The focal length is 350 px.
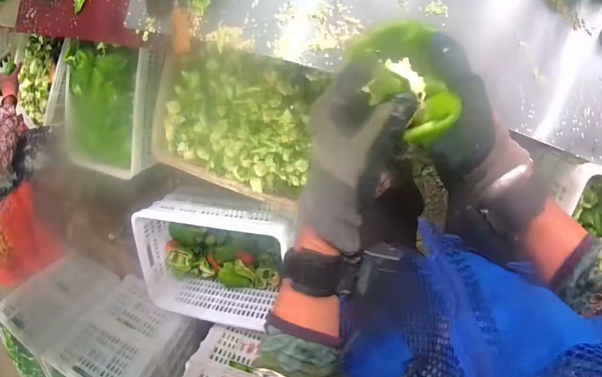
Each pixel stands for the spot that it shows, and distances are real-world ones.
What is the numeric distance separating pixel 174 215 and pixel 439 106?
924 millimetres

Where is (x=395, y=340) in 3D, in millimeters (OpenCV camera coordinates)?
(83, 145, 303)

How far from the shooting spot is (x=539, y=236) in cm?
24.3

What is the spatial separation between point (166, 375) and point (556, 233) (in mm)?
1239

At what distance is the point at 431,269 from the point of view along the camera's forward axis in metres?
0.293

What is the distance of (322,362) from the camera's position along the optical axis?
0.281 metres

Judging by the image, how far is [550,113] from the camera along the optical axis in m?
0.453

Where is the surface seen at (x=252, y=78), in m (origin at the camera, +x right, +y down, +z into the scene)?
(-0.122, -0.253, 0.796)

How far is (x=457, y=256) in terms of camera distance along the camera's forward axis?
267 millimetres

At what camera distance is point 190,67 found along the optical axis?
0.865 meters

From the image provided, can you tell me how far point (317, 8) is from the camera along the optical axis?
0.493m

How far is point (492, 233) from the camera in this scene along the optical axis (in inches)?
11.34

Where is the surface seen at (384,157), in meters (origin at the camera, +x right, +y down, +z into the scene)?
(0.058, -0.022, 0.243)

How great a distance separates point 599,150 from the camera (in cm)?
44.5
